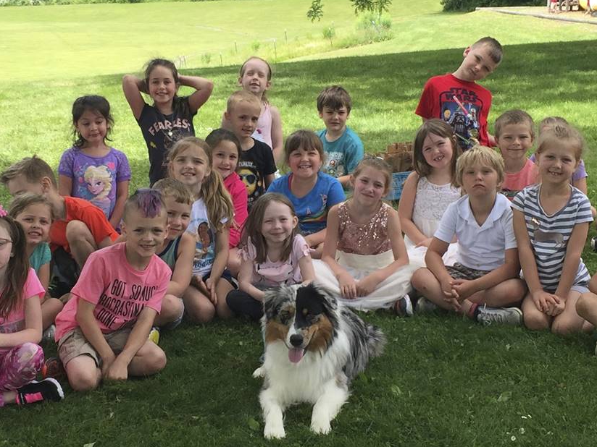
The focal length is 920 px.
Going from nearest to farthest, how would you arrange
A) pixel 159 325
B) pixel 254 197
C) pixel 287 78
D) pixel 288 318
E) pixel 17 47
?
1. pixel 288 318
2. pixel 159 325
3. pixel 254 197
4. pixel 287 78
5. pixel 17 47

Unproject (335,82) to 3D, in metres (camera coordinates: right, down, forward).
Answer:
(0.64, -2.47, 16.31)

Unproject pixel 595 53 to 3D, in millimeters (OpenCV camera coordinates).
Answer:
(5662, -3244, 17882)

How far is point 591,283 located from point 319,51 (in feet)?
75.1

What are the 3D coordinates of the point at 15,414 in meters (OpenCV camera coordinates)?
(-1.49, 1.01, 4.81)

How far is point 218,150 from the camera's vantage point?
644cm

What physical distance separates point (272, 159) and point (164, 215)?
223cm

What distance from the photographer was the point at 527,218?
6005 millimetres

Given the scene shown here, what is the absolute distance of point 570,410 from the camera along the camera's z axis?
464 cm

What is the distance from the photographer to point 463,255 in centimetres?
622

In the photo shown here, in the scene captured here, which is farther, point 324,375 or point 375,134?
point 375,134

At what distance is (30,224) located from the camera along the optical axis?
5.26m

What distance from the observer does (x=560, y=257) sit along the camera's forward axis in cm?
592

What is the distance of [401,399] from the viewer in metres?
4.85

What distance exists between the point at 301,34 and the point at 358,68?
17.0m

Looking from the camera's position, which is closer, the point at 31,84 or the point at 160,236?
the point at 160,236

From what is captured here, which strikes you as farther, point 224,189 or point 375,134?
point 375,134

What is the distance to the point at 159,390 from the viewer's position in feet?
16.6

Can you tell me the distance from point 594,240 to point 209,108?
8223 mm

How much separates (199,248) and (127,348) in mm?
1158

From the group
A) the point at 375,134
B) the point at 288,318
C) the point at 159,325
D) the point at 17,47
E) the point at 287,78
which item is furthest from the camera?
the point at 17,47

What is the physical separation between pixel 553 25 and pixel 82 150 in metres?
23.0

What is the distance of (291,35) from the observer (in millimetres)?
33645
